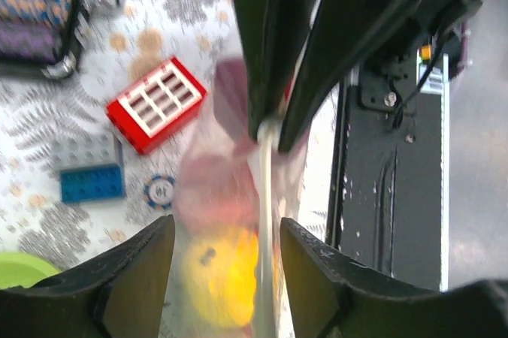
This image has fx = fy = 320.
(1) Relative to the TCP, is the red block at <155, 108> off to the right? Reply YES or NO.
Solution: NO.
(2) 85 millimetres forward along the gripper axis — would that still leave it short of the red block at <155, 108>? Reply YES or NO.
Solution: YES.
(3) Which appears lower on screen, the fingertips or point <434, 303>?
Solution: Point <434, 303>.
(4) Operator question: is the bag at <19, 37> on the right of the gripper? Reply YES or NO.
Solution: NO.
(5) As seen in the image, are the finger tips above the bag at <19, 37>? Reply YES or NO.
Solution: NO.
